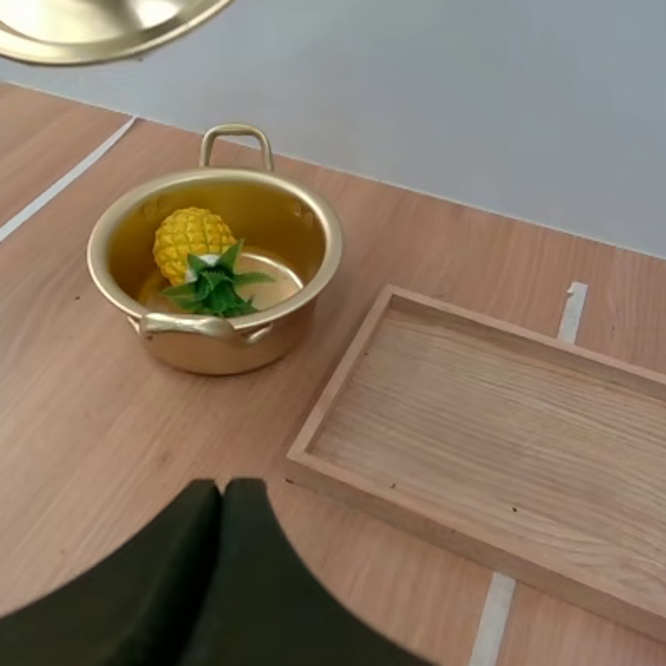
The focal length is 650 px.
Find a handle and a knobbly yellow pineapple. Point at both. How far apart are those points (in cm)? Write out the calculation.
Handle: pixel (233, 129), depth ≈ 47.9 cm
Knobbly yellow pineapple: pixel (191, 230), depth ≈ 44.8 cm
Offset in the image plane ≈ 8.3 cm
Depth offset = 47.9 - 44.8 = 3.1 cm
Total distance = √(offset in the image plane² + depth offset²) = √(8.3² + 3.1²) = 8.9 cm
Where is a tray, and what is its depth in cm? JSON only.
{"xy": [619, 486], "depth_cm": 37.3}
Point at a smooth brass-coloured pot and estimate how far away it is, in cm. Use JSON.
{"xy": [288, 226], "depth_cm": 48.2}
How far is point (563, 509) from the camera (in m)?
0.363
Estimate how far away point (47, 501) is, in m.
0.375
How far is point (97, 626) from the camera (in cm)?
6.3
